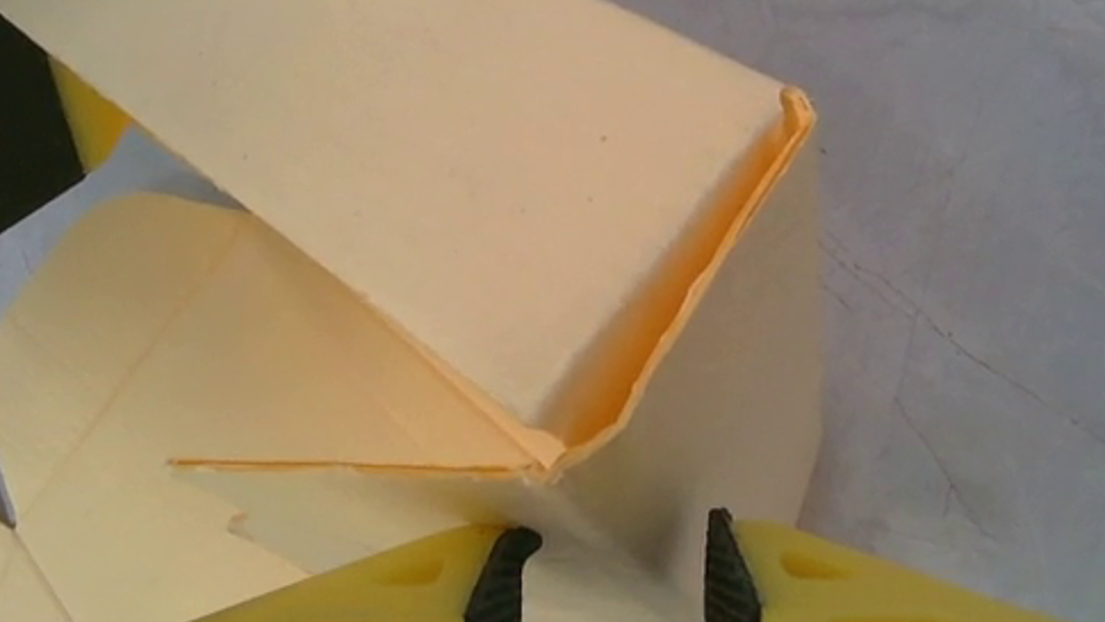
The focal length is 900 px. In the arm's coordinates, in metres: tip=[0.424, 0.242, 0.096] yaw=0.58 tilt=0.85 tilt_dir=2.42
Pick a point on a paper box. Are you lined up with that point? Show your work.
Paper box: at (509, 290)
Spot straight below the gripper: (612, 568)
Gap right in the picture ≈ -0.001 m
Gap up in the picture ≈ 0.022 m
Picture right, in the arm's axes = (cos(yaw), sin(yaw)) = (cos(0.58), sin(0.58)) = (0.836, 0.548)
Picture up, in the arm's axes = (-sin(yaw), cos(yaw)) = (-0.548, 0.836)
Move = gap right * picture right + gap up * picture up = -0.001 * (0.836, 0.548) + 0.022 * (-0.548, 0.836) = (-0.013, 0.018) m
New position = tip + move = (0.424, 0.242) + (-0.013, 0.018) = (0.411, 0.260) m
Length of the move = sqrt((-0.013)^2 + 0.018^2) = 0.022 m
Lined up (within 0.02 m)? 0.022 >= 0.02, so no
